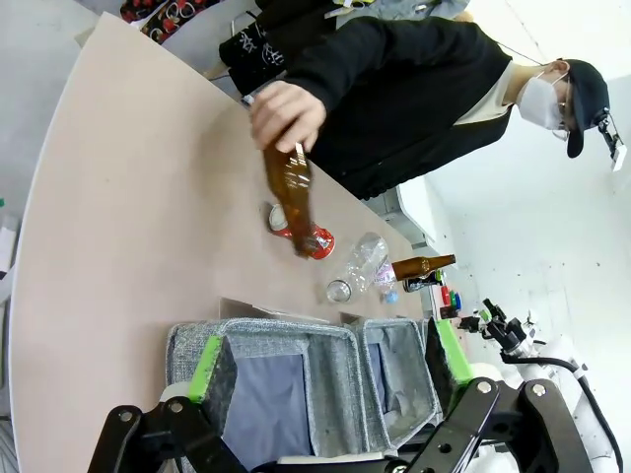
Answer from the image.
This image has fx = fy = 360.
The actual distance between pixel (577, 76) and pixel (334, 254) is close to 0.7m.
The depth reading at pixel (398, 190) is 1.4m.
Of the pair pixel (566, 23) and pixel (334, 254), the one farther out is pixel (566, 23).
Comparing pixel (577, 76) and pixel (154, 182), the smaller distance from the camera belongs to pixel (154, 182).
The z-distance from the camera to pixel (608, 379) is 2.3m.
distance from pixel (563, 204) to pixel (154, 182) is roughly 3.7m
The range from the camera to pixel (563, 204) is 3.0m.
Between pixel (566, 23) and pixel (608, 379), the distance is 3.5m.
